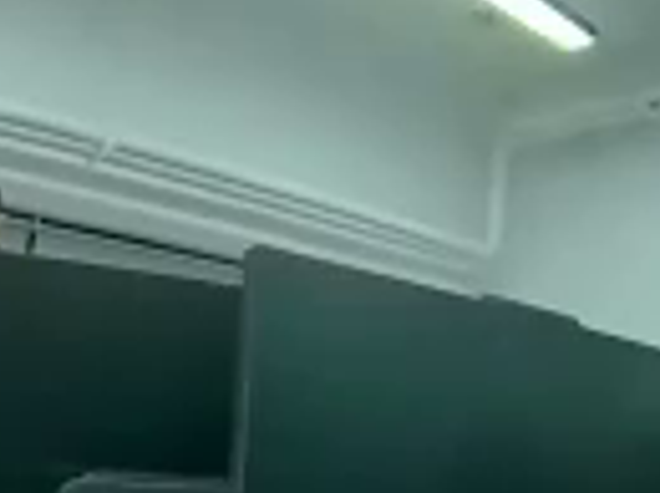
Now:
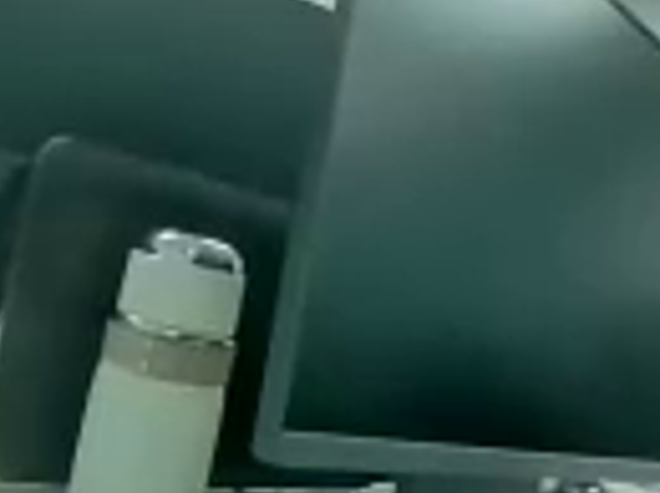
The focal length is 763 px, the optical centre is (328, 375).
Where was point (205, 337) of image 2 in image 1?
out of view
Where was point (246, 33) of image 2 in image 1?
[224, 332]
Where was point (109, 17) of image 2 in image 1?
[109, 341]
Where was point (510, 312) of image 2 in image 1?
out of view
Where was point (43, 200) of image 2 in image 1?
out of view
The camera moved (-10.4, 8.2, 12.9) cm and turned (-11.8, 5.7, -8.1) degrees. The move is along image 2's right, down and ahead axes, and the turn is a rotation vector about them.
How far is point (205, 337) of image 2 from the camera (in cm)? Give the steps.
In image 1: out of view, so can't triangulate
Depth ≈ 45.4 cm
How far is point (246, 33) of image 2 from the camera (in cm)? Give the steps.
In image 1: (224, 332)
Lens distortion: too large to triangulate
Depth ≈ 69.1 cm
